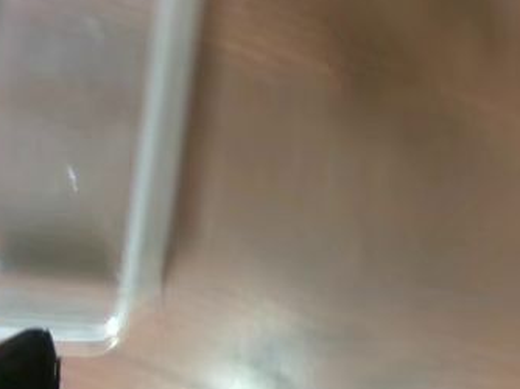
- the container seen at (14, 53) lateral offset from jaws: Left: 256 mm
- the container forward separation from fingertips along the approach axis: 333 mm
